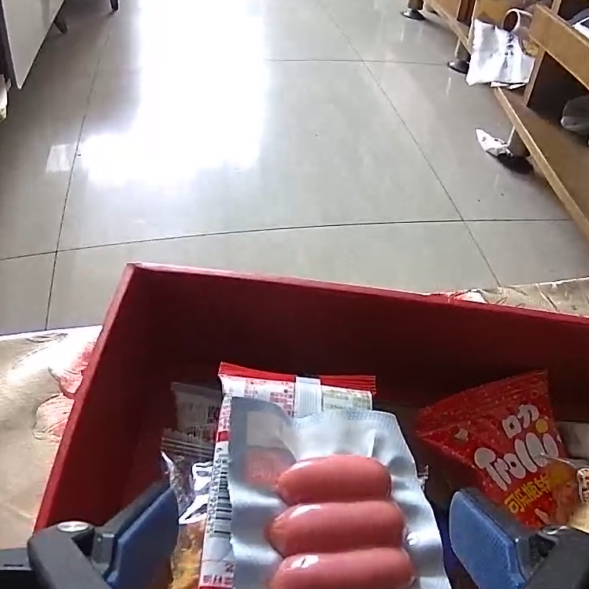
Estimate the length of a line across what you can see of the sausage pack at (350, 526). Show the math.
True size ≈ 6.6 cm
Opposite edges: (231, 531), (435, 524)
Size in the image = √((435 − 231)² + (531 − 524)²) = 204 px
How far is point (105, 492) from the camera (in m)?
0.218
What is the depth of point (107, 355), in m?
0.215
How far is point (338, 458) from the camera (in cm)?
18.6
